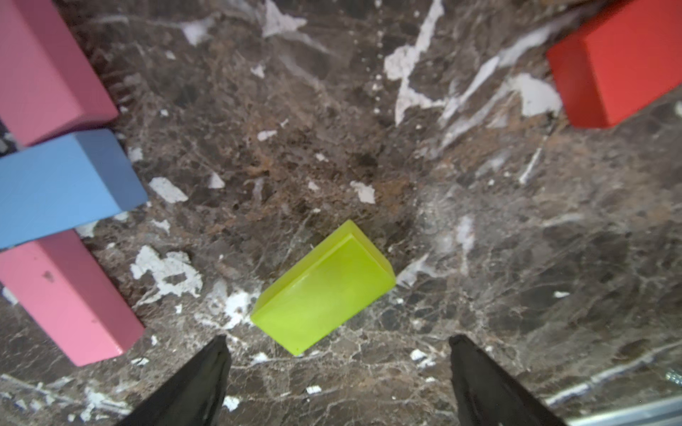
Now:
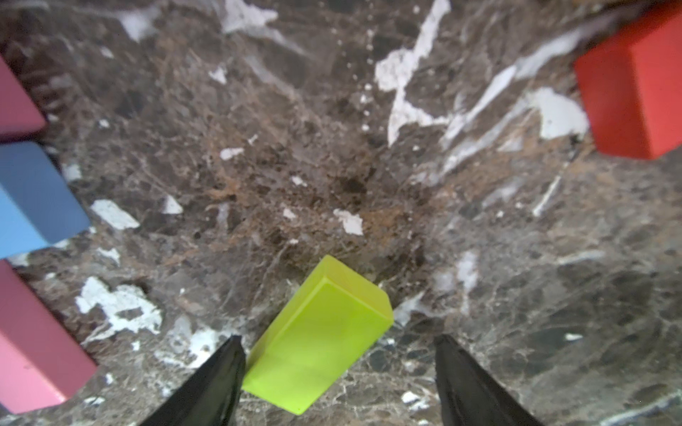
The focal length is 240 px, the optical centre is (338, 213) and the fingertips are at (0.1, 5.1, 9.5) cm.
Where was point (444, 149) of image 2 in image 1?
[442, 127]
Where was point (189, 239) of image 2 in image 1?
[229, 210]
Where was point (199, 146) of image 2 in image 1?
[240, 130]
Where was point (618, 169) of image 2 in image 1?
[590, 140]
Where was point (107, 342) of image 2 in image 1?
[154, 305]
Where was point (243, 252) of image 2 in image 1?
[274, 220]
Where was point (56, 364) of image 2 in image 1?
[115, 322]
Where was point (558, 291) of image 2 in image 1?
[546, 252]
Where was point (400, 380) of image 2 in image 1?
[409, 338]
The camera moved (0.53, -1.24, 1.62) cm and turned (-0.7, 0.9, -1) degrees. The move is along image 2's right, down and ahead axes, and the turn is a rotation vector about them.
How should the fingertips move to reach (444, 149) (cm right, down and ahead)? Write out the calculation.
Same point in image 1: (442, 127)
Lens distortion: small, but non-square pixels can throw off triangulation
Depth: about 7.7 cm
Right of the camera = (x - centre x) * depth / focal length = (444 - 338) * 7.7 / 240 = 3.4 cm
Down from the camera = (y - centre y) * depth / focal length = (149 - 213) * 7.7 / 240 = -2.1 cm
From the fingertips = (right, down, depth) - fingertips = (3.4, -2.1, 7.7) - (0.1, 5.1, 9.5) = (3.3, -7.2, -1.8) cm
Between the fingers? no
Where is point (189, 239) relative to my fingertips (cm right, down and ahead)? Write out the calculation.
Same point in image 1: (229, 210)
Lens distortion: small
With the camera's turn undone = (229, 210) rotated by (0.7, -0.9, 1) degrees = (224, 205)
Parallax in x = 224 - 189 = 35 px
Pixels from centre = 224 - 338 = -114 px
Depth = (focal length * move right - pixels from centre * move ahead) / parallax = (240 * 0.53 - (-114) * 1.62) / 35 = (127.2 - (-184.68)) / 35 = 311.88 / 35 = 8.9 cm
Right of the camera = (x - centre x) * depth / focal length = (189 - 338) * 8.9 / 240 = -5.5 cm
Down from the camera = (y - centre y) * depth / focal length = (239 - 213) * 8.9 / 240 = 1.0 cm
From the fingertips = (right, down, depth) - fingertips = (-5.5, 1.0, 8.9) - (0.1, 5.1, 9.5) = (-5.6, -4.1, -0.6) cm
Between the fingers? no
